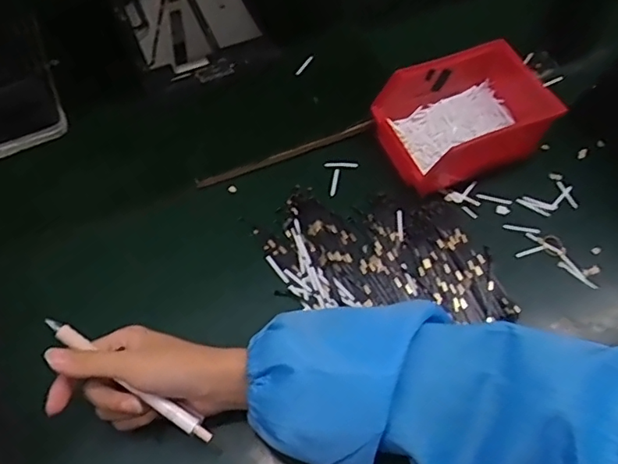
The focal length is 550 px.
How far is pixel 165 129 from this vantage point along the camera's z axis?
55.3 cm

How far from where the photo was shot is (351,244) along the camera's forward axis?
505mm

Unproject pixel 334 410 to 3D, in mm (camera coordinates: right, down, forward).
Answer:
(16, 114, 354)

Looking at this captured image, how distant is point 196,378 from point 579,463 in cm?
24.5

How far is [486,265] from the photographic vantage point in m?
0.488

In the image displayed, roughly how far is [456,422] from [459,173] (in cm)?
25.8

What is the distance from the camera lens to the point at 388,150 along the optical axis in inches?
21.18

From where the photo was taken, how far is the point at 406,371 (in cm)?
36.5

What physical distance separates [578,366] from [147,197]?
0.394 meters

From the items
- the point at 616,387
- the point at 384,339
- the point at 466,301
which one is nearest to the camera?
the point at 616,387

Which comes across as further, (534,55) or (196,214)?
(534,55)

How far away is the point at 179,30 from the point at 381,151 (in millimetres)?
296

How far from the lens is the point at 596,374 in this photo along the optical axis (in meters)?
0.335

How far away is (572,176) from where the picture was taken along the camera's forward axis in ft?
1.761

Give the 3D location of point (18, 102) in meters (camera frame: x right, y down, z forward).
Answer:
(-0.287, -0.127, 0.547)

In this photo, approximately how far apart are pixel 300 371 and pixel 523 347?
0.468 ft

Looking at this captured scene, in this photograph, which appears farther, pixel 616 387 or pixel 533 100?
pixel 533 100

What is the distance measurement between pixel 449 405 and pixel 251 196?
0.893ft

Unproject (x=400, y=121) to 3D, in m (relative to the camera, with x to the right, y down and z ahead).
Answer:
(0.094, -0.113, 0.566)

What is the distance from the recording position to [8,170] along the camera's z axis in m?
0.560

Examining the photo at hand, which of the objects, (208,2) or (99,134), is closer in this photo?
(99,134)

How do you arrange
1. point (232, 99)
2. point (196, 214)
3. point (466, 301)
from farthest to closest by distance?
point (232, 99) > point (196, 214) > point (466, 301)

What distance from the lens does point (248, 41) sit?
62.7 centimetres
